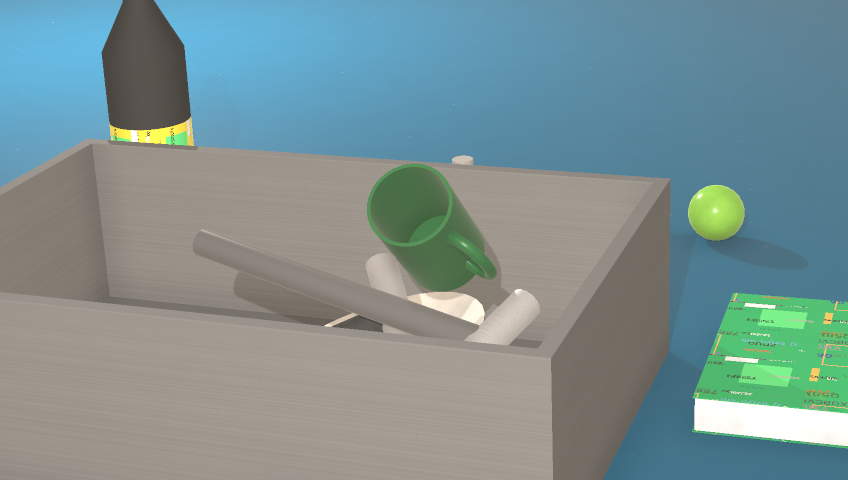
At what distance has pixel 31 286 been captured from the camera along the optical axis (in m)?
1.588

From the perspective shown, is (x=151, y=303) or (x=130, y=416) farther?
(x=151, y=303)

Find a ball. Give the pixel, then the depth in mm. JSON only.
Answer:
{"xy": [716, 212], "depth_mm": 1780}

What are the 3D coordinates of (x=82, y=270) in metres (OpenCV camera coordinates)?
(-0.345, 0.031, 1.674)

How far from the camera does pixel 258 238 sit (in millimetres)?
1643

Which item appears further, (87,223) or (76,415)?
(87,223)

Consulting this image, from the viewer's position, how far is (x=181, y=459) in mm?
1278

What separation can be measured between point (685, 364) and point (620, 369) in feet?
0.605

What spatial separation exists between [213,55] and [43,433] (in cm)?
146.8

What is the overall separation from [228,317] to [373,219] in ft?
0.573

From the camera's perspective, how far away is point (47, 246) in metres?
1.609

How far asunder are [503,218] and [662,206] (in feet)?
0.520

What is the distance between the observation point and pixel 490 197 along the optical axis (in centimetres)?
154.2

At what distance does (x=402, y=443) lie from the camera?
1.204 metres

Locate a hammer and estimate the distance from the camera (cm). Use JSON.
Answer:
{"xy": [367, 297], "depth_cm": 131.5}

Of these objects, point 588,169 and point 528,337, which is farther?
point 588,169

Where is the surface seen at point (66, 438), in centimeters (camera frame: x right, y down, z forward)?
(-28.2, 15.7, 130.9)

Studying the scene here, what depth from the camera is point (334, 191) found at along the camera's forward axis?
1596 millimetres

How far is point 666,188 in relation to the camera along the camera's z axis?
1.475 m
